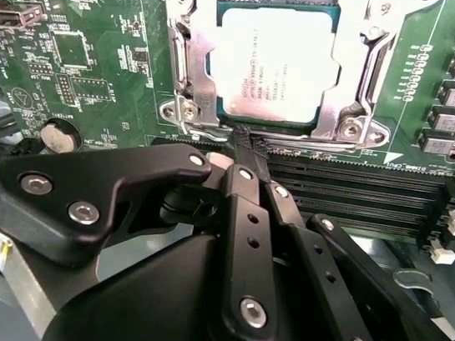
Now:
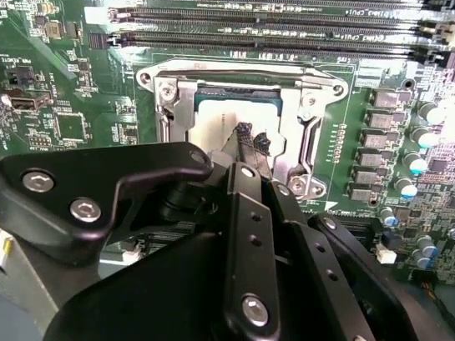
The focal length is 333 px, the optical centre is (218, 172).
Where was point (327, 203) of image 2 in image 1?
[388, 154]
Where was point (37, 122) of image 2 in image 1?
[33, 44]
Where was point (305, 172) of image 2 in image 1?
[363, 112]
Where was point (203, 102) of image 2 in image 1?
[228, 11]
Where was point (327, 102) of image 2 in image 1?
[408, 11]
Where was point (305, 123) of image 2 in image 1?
[371, 43]
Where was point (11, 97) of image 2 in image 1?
out of view
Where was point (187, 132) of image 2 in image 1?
[208, 54]
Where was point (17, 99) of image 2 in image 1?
[1, 12]
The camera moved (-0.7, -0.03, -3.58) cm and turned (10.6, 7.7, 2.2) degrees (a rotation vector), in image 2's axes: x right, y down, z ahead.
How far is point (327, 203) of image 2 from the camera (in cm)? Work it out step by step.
Match in image 1: (388, 154)
Lens distortion: small
Without the rotation = (388, 154) rotated by (-10.6, -7.7, -2.2) degrees = (336, 210)
Parallax in x = 336 − 327 = 9 px, too small to triangulate
Depth ≈ 18.8 cm
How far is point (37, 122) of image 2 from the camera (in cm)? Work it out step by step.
Match in image 1: (33, 44)
Lens distortion: small
Without the rotation = (33, 44) rotated by (-10.6, -7.7, -2.2) degrees = (-23, 111)
Parallax in x = -23 − 37 = -60 px
Pixels from centre = -23 − 218 = -241 px
Depth = (focal length × move right − pixels from centre × move ahead) / parallax = (333 × (-0.7) − (-241) × (-3.58)) / (-60) = (-233.1 − 862.78) / (-60) = -1095.88 / (-60) = 18.3 cm
